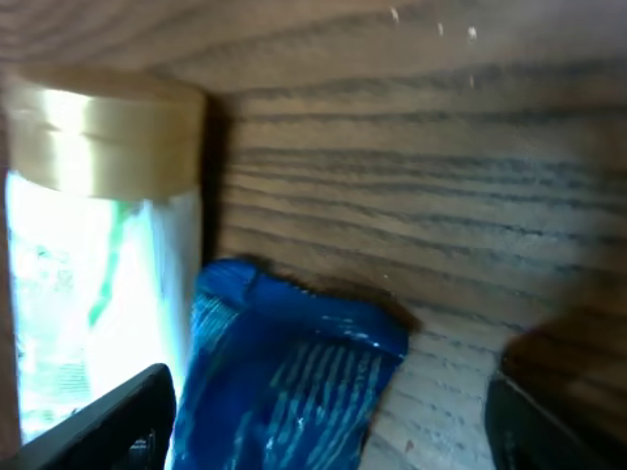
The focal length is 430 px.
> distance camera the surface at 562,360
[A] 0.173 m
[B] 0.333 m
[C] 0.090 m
C
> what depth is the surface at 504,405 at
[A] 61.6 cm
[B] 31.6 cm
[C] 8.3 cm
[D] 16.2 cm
C
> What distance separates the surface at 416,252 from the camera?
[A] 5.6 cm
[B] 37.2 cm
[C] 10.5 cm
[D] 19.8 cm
C
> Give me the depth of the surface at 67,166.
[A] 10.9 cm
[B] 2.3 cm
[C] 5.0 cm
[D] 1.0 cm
A
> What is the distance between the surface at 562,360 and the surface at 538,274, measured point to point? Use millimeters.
20 mm.
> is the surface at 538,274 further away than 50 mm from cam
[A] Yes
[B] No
A
